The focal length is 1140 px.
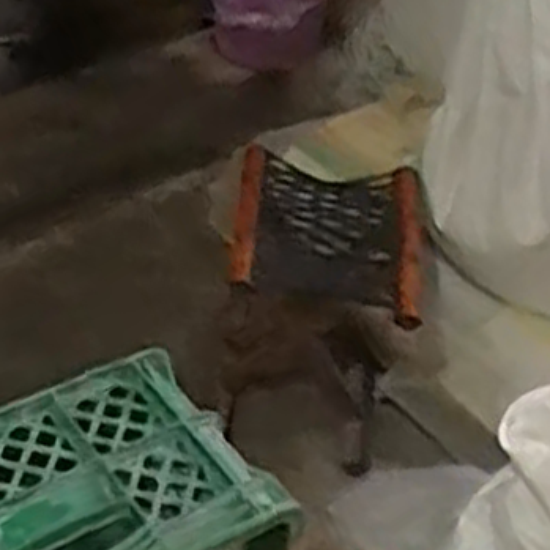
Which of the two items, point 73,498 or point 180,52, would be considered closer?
point 73,498

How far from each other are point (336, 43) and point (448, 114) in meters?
0.654

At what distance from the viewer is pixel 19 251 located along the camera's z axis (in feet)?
6.072

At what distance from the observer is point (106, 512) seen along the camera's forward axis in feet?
2.578

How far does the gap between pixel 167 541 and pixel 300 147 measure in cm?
131.9

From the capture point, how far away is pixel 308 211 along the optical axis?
165.1 centimetres

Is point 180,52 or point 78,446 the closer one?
point 78,446

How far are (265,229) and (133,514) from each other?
2.642 feet

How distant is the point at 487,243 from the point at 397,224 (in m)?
0.128

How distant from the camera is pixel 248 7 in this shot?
201.1 centimetres

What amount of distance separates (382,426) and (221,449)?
0.979m

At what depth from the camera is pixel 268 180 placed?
1.666 metres

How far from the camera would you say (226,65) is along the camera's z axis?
6.890 feet

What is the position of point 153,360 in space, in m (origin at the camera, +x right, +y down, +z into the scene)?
(-0.096, 0.068, 0.903)

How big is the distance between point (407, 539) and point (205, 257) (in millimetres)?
794

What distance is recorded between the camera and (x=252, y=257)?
4.880 feet

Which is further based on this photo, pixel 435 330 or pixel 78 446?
pixel 435 330

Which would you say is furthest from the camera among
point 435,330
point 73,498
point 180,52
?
point 180,52

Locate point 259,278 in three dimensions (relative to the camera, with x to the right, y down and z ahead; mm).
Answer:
(-21, 4, 1480)

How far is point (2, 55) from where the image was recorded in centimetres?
213.8

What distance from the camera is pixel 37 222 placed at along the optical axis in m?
2.014

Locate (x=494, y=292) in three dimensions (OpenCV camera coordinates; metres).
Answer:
(0.309, 0.024, 1.668)

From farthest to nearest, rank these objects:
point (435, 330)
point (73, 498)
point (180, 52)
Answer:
point (180, 52), point (435, 330), point (73, 498)
